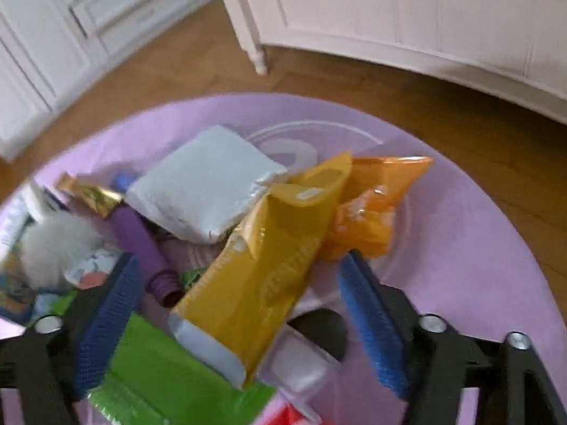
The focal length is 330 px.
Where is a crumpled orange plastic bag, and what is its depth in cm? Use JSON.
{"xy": [378, 205], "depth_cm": 16.9}
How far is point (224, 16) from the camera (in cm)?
198.8
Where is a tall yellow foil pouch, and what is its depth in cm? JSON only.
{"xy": [277, 248], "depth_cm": 15.9}
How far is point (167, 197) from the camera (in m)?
0.245
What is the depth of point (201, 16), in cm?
212.5
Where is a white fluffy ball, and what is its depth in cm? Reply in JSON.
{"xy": [53, 248], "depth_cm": 20.1}
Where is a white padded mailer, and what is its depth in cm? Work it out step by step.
Position in the image: (202, 184)
Edges: (160, 226), (248, 141)
Apparent size = sqrt((248 - 160)^2 + (226 - 141)^2) = 122 px
Real size: about 9.7 cm
Distance from the camera = focal length * real size / apparent size = 330 * 9.7 / 122 = 26.2 cm
